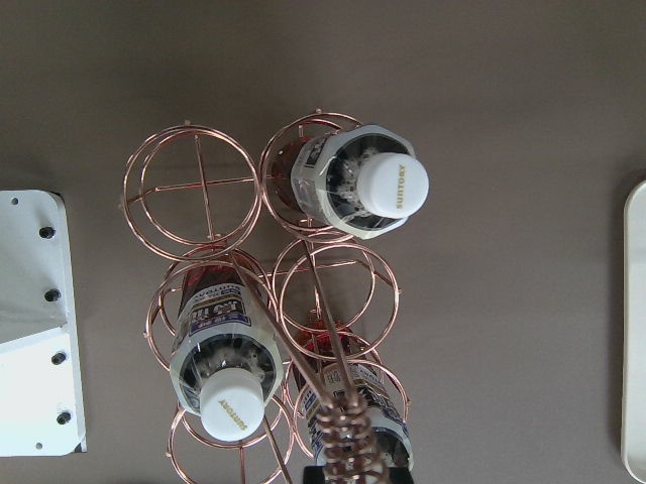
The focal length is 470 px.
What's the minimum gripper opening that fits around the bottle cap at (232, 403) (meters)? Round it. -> Close to 0.03 meters.
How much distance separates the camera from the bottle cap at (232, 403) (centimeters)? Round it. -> I'd estimate 23 centimeters.
